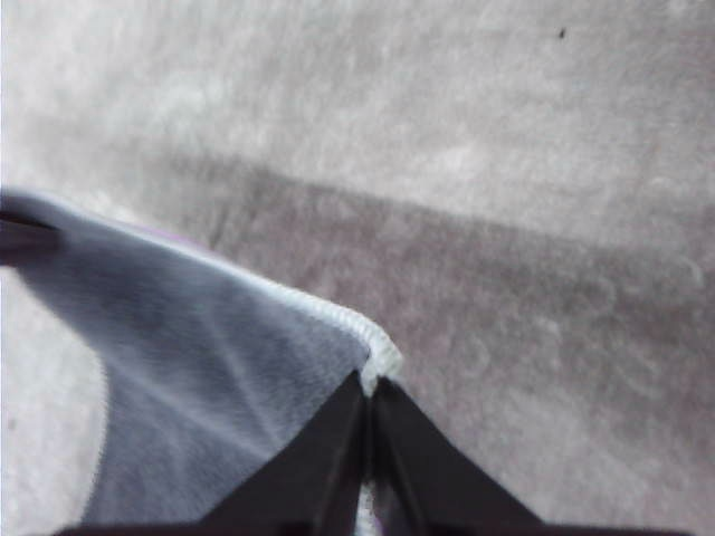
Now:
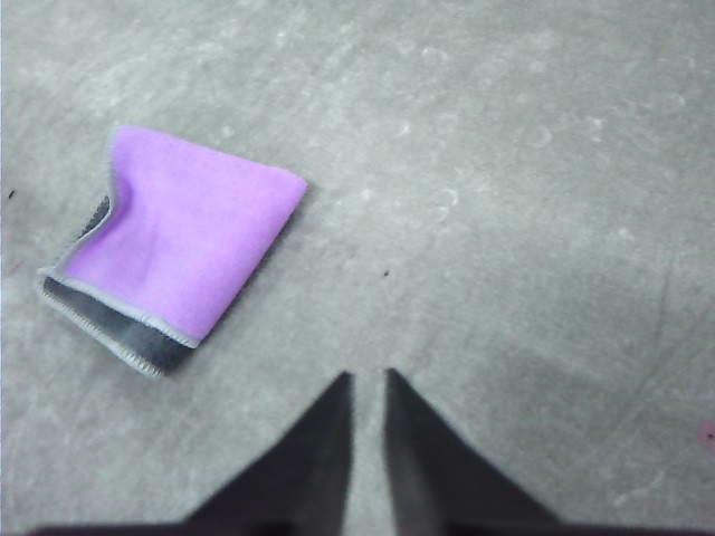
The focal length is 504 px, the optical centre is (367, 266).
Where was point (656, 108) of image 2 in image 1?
[649, 295]
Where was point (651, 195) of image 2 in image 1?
[652, 493]
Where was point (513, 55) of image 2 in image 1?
[423, 194]
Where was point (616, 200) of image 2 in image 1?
[593, 496]
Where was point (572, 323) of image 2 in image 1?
out of view
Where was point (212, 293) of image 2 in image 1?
out of view
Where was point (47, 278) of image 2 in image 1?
out of view
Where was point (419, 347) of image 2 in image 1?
out of view
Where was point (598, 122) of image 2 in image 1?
[553, 326]
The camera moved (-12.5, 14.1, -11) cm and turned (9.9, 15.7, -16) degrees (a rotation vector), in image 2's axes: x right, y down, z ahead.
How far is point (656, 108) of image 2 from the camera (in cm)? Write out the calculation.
Match in image 1: (649, 295)
Lens distortion: small
With the camera's turn undone = (649, 295) rotated by (-9.9, -15.7, 16) degrees = (467, 430)
Shift in y = 430 - 108 = 322 px
Pixels from centre = 430 - 266 = 164 px
Depth = (focal length * move down - pixels from centre * move ahead) / shift = (504 * 14.1 - 164 * (-11)) / 322 = (7106.4 - (-1804)) / 322 = 8910.4 / 322 = 27.7 cm
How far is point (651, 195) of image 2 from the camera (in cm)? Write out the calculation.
Match in image 1: (652, 493)
Lens distortion: small
With the camera's turn undone = (652, 493) rotated by (-9.9, -15.7, 16) degrees = (429, 633)
Shift in y = 633 - 195 = 438 px
Pixels from centre = 633 - 266 = 367 px
Depth = (focal length * move down - pixels from centre * move ahead) / shift = (504 * 14.1 - 367 * (-11)) / 438 = (7106.4 - (-4037)) / 438 = 11143.4 / 438 = 25.4 cm
